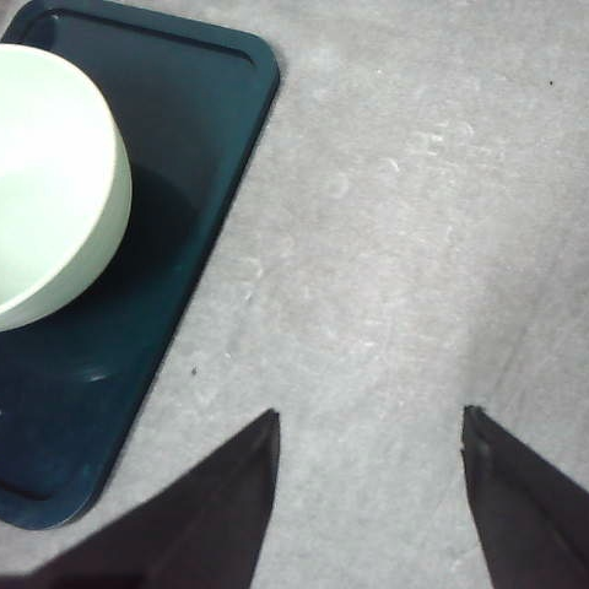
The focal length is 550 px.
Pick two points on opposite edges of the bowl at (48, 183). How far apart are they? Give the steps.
True size ≈ 11.5 cm
Edges: (48, 53), (48, 313)
Size in pixels = 313 - 53 = 260 px
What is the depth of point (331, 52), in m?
0.31
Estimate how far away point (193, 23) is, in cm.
31.2
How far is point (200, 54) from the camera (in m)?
0.31
